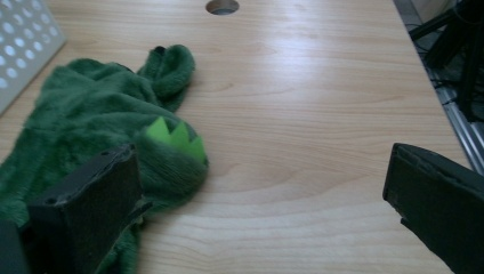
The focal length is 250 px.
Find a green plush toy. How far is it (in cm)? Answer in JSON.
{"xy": [106, 105], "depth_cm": 18.9}
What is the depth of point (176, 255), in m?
0.172
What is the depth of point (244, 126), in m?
0.236
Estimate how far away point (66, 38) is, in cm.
32.2
